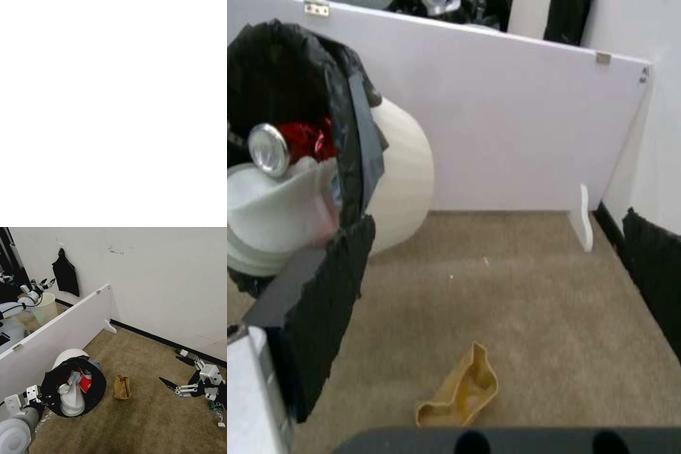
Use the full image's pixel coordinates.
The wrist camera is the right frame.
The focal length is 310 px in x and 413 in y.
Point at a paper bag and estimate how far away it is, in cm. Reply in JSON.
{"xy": [459, 390], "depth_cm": 59.2}
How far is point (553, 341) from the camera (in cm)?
75.1
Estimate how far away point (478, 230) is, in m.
0.939
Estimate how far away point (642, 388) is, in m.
0.713
